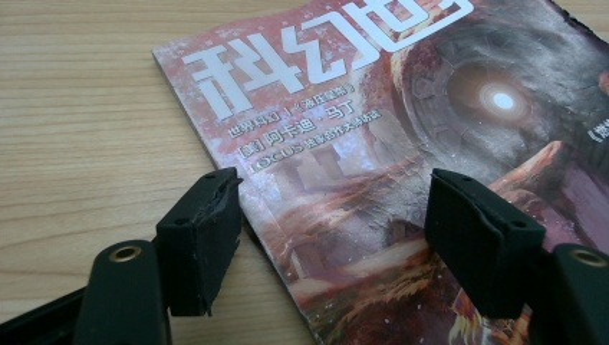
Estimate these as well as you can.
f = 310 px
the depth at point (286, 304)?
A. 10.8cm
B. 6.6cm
A
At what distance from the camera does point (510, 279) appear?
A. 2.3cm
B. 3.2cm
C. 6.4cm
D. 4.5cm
C
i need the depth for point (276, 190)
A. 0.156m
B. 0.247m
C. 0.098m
C
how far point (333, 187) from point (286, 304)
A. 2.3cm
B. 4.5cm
B
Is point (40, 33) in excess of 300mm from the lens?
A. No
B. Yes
A
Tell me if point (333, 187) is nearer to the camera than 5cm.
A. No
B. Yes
A
